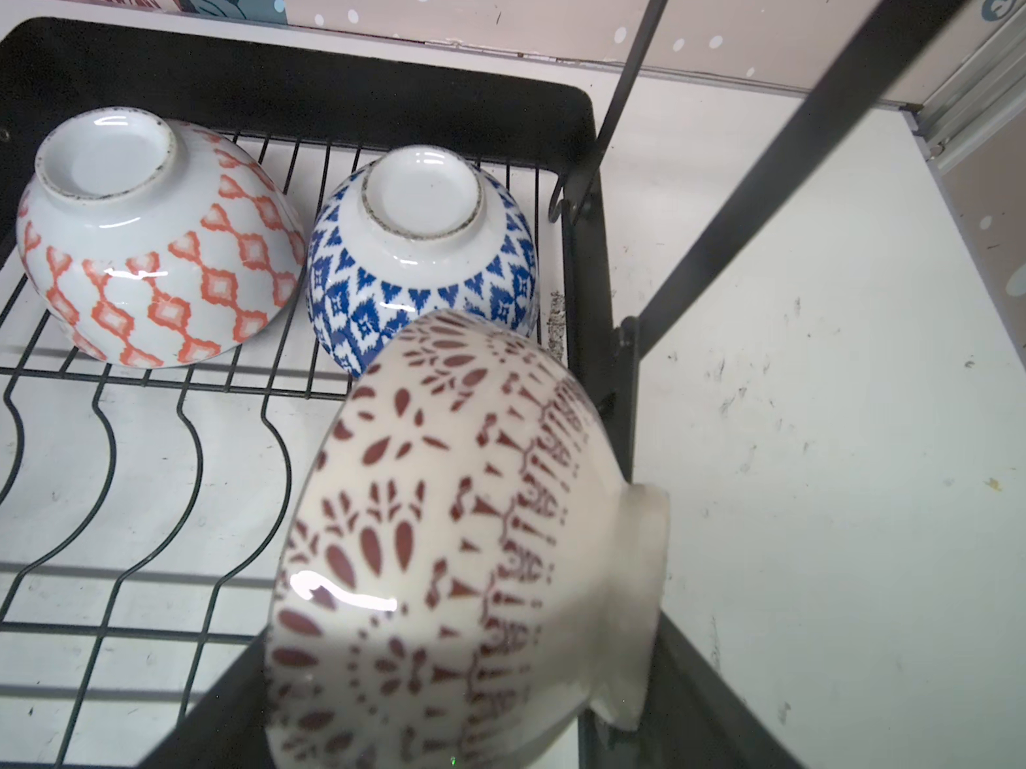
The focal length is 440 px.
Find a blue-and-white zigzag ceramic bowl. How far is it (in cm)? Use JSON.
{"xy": [422, 242], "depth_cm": 16.4}
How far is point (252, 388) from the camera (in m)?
0.196
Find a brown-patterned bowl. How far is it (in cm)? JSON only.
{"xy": [470, 579], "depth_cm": 7.1}
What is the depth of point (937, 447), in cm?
24.1
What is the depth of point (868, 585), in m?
0.209
